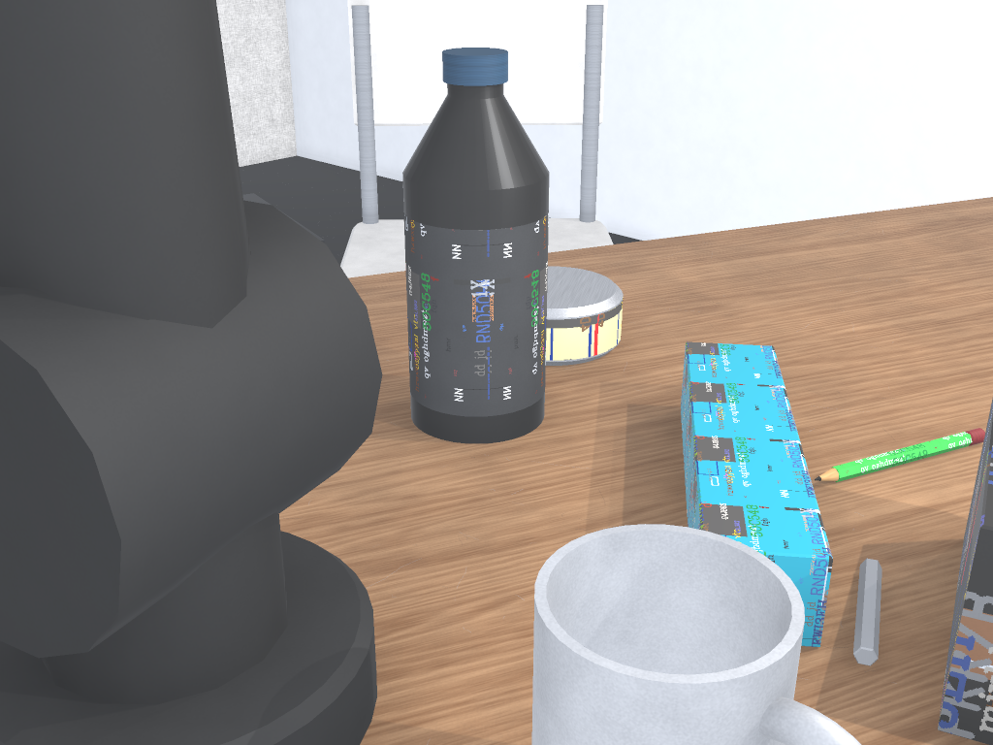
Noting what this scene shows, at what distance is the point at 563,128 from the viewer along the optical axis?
3.45m

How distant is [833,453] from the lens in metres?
0.52

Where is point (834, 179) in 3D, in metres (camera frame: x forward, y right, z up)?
(2.865, 0.899, 0.512)

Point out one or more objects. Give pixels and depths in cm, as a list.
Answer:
- pencil (903, 456): 50.9 cm
- box (752, 468): 43.0 cm

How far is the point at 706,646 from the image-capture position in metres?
0.30

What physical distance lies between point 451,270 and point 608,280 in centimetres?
17.8

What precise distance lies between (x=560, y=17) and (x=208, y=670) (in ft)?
5.24

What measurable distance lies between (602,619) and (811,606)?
0.367 feet

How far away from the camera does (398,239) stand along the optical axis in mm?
1788

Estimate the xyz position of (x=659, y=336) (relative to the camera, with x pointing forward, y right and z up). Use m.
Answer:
(0.664, 0.101, 0.022)

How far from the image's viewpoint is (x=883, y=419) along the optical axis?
1.829 feet

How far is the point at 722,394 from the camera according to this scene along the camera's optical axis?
0.49 m

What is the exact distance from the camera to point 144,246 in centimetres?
26.2

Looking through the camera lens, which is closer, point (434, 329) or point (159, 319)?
point (159, 319)

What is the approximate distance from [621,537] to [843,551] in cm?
18.7

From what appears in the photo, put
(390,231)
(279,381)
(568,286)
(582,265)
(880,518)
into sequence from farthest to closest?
(390,231), (582,265), (568,286), (880,518), (279,381)

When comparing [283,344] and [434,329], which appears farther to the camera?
[434,329]

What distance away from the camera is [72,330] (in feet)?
0.83
